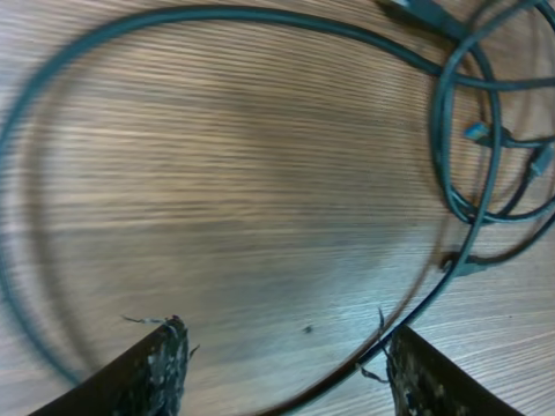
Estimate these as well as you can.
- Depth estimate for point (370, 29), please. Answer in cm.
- 18.6 cm
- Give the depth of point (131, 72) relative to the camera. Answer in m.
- 0.147 m
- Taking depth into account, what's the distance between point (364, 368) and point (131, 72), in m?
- 0.220 m
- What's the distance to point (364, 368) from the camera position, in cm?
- 24.6 cm
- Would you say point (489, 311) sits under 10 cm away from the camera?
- no
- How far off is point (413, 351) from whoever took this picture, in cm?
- 7.7 cm
